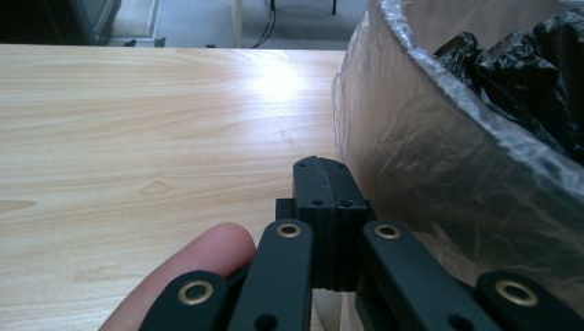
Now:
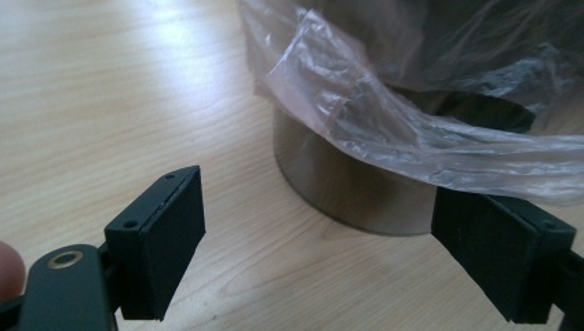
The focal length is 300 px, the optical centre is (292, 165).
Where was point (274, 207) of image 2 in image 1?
out of view
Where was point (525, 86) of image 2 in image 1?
moved
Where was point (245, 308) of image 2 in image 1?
out of view
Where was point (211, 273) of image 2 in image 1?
out of view
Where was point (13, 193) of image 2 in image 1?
out of view
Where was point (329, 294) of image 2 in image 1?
out of view
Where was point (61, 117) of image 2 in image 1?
out of view
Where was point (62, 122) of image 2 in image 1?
out of view
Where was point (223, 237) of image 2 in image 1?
out of view
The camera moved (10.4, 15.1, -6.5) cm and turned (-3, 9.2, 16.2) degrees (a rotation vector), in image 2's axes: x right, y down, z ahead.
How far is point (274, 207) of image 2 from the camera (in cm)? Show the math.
In image 1: out of view, so can't triangulate
Depth ≈ 17.4 cm
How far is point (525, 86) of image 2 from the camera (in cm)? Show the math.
In image 1: it moved, so can't triangulate
Depth ≈ 9.8 cm
